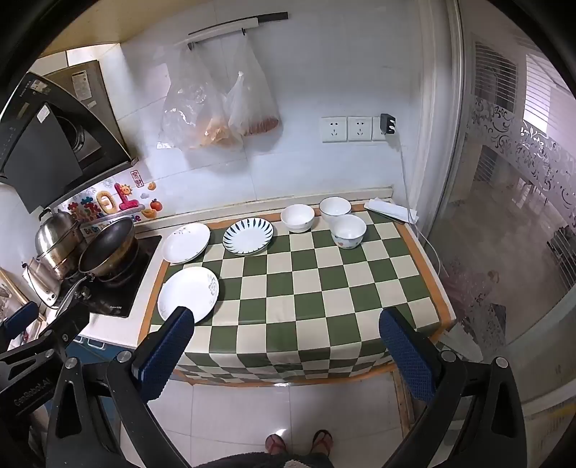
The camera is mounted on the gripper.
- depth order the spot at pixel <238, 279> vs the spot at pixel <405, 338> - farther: The spot at pixel <238, 279>
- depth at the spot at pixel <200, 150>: 68 centimeters
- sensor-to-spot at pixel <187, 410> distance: 93 centimeters
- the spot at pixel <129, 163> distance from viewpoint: 58 centimeters
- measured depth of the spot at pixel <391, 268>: 59 centimeters
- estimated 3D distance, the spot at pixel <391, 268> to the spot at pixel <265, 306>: 37 centimeters
